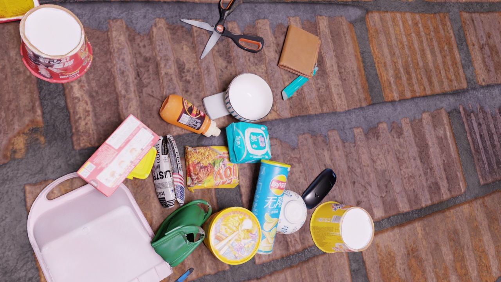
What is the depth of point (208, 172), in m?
0.827
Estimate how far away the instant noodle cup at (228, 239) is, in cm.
79.9
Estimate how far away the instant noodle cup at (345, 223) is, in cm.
92.8
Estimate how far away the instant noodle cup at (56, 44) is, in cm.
72.2
